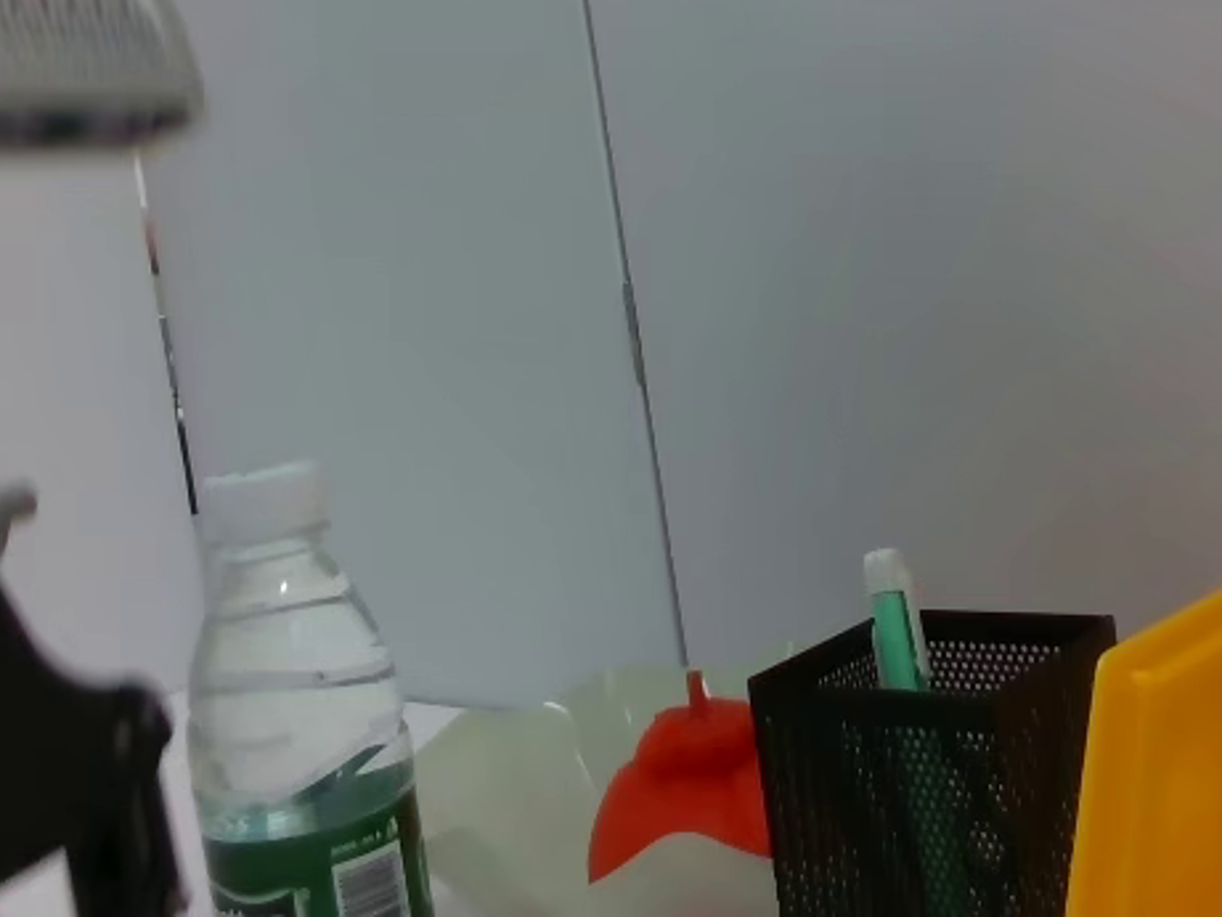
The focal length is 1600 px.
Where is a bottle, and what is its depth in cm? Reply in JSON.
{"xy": [298, 730], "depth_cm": 44.8}
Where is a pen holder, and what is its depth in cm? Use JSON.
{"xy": [915, 804], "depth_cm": 39.2}
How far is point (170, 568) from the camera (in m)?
1.00
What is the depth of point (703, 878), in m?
0.46
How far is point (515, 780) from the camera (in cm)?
59.7
